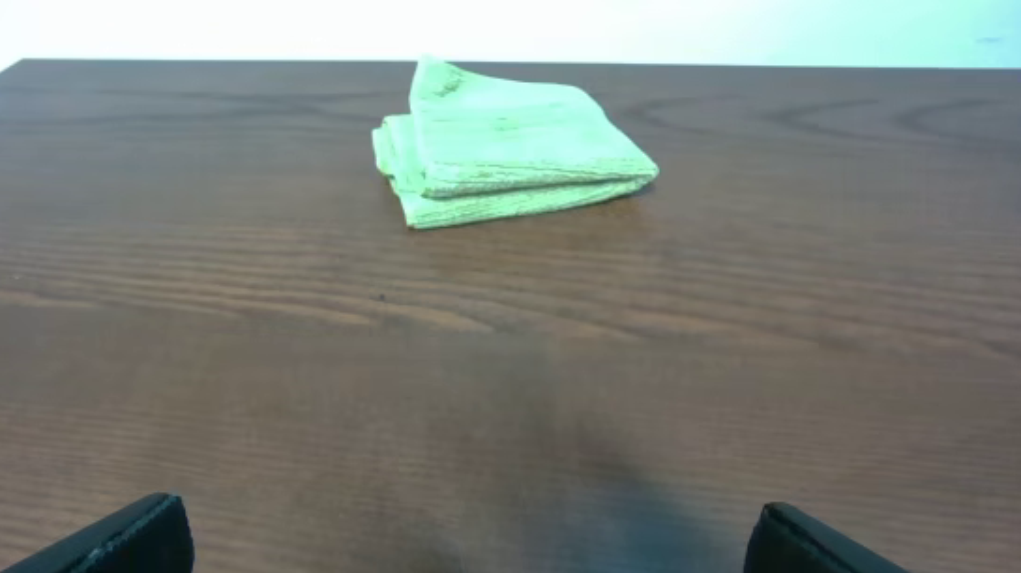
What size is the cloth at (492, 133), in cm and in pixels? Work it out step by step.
Physical size: about 15.4 cm
Opposite edges: (376, 151), (606, 117)
Size in the image = sqrt((606 - 376)^2 + (151 - 117)^2) = 232 px
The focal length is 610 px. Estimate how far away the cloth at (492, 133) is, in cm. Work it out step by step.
Distance = focal length * physical size / size in the image = 610 * 15.4 / 232 = 40.5 cm
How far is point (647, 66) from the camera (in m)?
0.55
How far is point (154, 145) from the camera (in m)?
0.47
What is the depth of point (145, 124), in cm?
49.6
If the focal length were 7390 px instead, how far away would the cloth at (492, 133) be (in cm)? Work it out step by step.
Distance = focal length * physical size / size in the image = 7390 * 15.4 / 232 = 490.5 cm
